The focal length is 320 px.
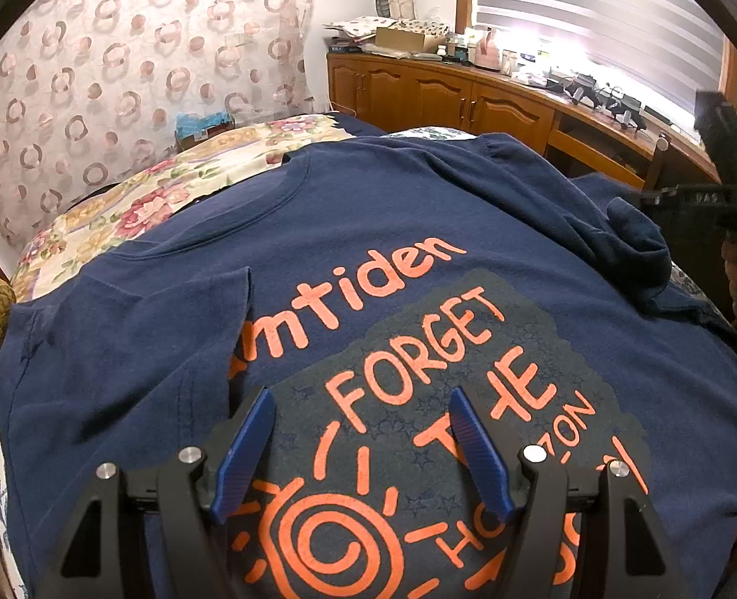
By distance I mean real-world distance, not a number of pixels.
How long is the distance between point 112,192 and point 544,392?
52.75 inches

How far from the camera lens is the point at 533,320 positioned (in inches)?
5.93

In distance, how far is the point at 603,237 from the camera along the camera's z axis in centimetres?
18.1

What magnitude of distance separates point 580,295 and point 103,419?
27.2 cm

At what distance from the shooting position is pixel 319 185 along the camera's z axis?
22.5cm

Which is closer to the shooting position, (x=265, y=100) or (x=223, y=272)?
(x=223, y=272)

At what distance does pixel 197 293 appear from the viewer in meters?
0.154

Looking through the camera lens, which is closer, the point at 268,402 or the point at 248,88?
the point at 268,402

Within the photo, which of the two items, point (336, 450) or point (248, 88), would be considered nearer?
point (336, 450)

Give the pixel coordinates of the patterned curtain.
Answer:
(109,71)

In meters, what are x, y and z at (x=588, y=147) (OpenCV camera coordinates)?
(0.795, -0.555, 0.828)

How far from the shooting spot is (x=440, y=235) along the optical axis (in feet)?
0.624

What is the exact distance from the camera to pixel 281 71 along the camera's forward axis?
1.514 meters

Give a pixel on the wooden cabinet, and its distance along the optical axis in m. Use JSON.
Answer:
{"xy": [442, 97], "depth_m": 1.226}

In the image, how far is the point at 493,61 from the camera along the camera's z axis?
1.119 meters

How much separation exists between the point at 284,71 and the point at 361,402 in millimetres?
2090

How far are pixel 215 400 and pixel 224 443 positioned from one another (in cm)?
4.5

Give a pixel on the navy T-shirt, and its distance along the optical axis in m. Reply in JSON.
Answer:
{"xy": [313, 276], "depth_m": 0.167}

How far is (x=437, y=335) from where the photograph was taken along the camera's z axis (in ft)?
0.479

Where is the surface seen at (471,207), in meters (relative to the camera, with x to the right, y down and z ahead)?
(0.075, -0.067, 0.213)
